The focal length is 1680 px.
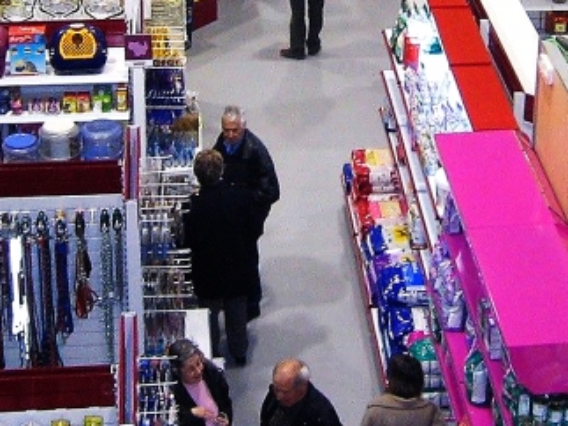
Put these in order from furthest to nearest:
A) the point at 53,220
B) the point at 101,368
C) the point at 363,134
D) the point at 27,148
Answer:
the point at 363,134 → the point at 27,148 → the point at 53,220 → the point at 101,368

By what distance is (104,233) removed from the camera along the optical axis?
7470 mm

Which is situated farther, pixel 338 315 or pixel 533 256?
pixel 338 315

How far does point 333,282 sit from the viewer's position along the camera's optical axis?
9900 mm

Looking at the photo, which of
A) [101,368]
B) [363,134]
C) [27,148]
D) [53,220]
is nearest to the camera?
[101,368]

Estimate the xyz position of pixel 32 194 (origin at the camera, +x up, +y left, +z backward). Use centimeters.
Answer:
(8, 109, -740)

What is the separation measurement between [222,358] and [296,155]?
265 cm

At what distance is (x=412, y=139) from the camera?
9.63 metres

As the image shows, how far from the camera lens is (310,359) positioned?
9.18 m

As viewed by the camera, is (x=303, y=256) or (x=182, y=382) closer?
(x=182, y=382)

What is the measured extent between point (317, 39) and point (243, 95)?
36.4 inches

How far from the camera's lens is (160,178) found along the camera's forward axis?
887 centimetres

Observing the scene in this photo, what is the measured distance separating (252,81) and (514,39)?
9.83 feet

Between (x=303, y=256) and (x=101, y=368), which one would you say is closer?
(x=101, y=368)

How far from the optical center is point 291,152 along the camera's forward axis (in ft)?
37.3

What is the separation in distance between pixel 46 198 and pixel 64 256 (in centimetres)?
27

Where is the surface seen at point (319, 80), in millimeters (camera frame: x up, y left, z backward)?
(979, -259, -12392)

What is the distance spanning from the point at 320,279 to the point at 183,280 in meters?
1.74

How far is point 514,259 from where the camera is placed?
21.8 ft

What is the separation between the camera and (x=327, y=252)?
33.5 ft

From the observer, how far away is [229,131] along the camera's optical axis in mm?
8966

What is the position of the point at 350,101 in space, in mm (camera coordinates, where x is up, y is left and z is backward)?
(803, -480, -12076)

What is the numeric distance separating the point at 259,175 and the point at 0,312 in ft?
6.75
